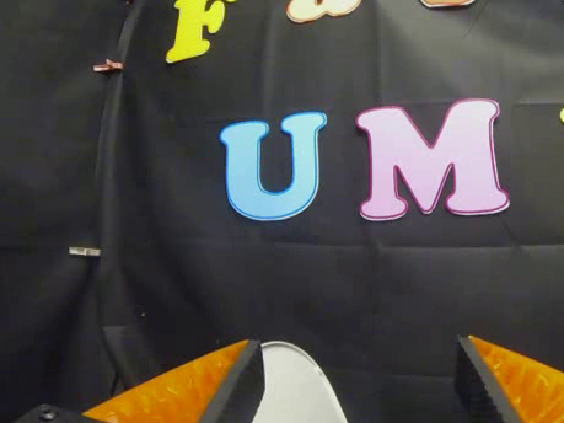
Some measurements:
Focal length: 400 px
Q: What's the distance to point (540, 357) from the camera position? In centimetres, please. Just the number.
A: 76.6
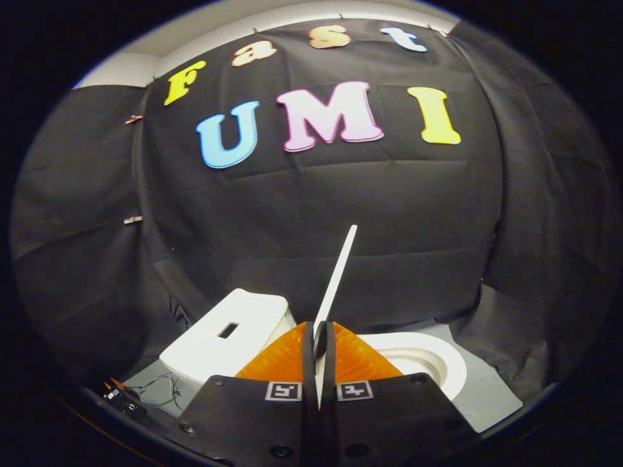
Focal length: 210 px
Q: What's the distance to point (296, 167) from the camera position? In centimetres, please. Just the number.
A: 74.4
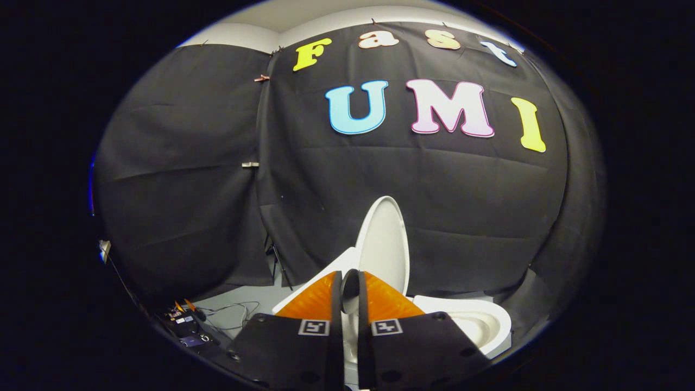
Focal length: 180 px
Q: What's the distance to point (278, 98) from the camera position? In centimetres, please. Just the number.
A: 84.0
